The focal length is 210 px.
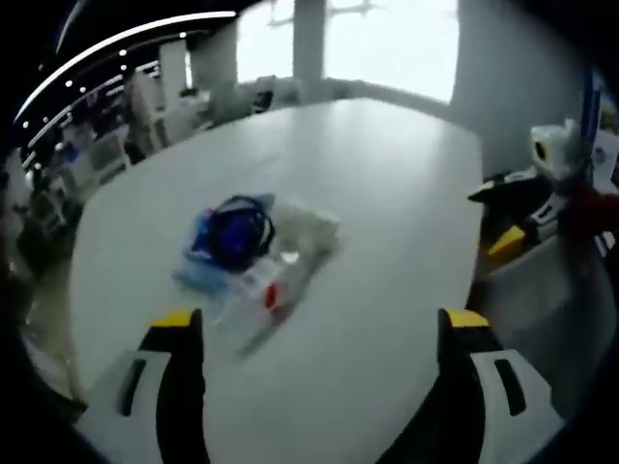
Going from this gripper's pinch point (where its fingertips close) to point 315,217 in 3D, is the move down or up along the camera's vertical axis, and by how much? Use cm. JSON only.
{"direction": "up", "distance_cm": 6.6}

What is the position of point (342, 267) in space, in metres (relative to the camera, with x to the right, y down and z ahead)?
(0.036, 0.058, 0.296)

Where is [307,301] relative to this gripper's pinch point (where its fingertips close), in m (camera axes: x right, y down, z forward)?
(-0.011, 0.044, 0.130)

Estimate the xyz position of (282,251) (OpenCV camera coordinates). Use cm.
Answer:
(-4.9, 3.4, 28.7)

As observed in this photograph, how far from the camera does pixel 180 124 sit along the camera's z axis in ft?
6.836

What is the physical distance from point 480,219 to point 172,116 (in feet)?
10.429

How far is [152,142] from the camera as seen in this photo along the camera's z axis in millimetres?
1675

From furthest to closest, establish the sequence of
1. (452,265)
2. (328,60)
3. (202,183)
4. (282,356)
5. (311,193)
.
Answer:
(328,60)
(202,183)
(311,193)
(452,265)
(282,356)

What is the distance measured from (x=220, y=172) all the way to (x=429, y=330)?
0.584 metres

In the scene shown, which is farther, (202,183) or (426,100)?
(426,100)

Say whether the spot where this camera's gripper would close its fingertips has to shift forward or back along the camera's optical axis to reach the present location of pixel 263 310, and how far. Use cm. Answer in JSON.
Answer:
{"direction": "forward", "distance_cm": 8.9}

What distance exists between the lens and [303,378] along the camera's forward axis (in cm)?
18.0

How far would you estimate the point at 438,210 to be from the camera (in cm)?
40.7

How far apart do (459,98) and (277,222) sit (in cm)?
240.2

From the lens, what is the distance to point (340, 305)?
9.83 inches

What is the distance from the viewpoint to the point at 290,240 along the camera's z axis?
0.281 meters

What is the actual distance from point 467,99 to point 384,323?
7.948ft

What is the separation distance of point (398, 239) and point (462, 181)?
1.348 ft

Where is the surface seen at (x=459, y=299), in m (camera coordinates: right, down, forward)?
(0.218, 0.109, 0.246)

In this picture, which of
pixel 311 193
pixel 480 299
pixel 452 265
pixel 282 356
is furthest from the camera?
pixel 311 193

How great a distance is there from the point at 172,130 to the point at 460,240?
10.270ft

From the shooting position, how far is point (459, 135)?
105.4 cm

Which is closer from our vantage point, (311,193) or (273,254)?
(273,254)

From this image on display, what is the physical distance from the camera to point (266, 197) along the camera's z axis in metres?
0.374

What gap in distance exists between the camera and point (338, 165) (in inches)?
21.07

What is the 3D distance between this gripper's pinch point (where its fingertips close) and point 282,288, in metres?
0.109

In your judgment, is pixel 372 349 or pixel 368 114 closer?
pixel 372 349
